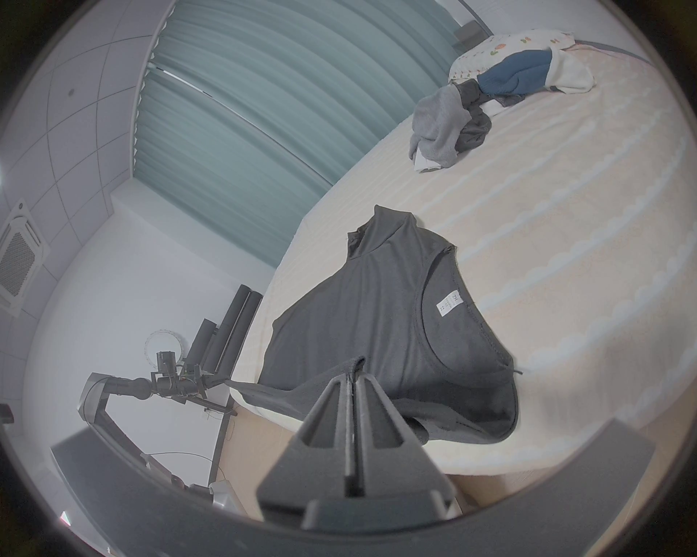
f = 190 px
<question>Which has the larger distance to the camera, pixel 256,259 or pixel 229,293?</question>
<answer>Pixel 256,259</answer>
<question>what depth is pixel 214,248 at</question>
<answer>About 7.2 feet</answer>
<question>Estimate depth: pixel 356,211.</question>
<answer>About 2.0 feet</answer>
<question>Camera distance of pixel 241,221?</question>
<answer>About 6.9 feet</answer>
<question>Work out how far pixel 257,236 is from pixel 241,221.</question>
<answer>About 1.0 feet</answer>
